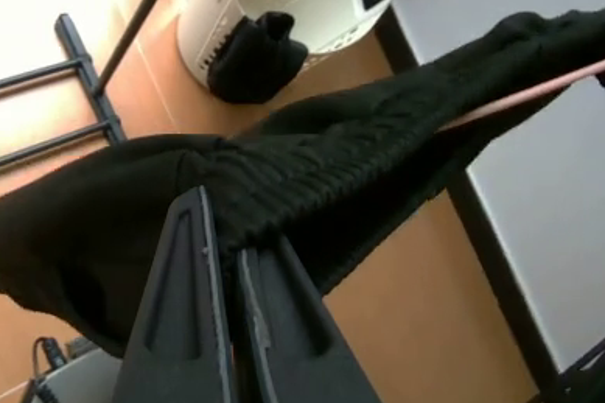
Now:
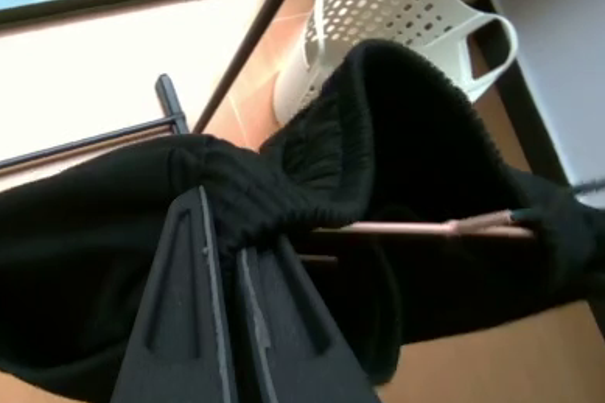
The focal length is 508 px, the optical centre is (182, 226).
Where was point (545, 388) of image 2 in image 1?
[435, 296]
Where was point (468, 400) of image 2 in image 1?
[377, 316]
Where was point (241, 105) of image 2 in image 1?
[146, 46]
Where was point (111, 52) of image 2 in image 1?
out of view
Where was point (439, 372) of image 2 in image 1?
[351, 294]
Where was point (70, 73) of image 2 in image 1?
out of view
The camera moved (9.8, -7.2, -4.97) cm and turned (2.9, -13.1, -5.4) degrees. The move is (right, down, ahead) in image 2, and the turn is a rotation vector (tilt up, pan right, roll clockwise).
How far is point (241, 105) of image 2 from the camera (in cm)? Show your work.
Same point in image 1: (146, 46)
Lens distortion: small
Without the rotation = (146, 46) rotated by (-2.9, 13.1, 5.4) degrees = (278, 75)
Disparity in x = 278 − 241 = 37 px
Pixels from centre = 278 − 182 = 96 px
Depth = (focal length × move right − pixels from centre × move ahead) ÷ disparity = (508 × 9.8 − 96 × (-4.97)) ÷ 37 = (4978.4 − (-477.12)) ÷ 37 = 5455.52 ÷ 37 = 147.4 cm
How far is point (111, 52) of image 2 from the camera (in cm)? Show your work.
Same point in image 1: out of view, so can't triangulate
Depth ≈ 142.7 cm
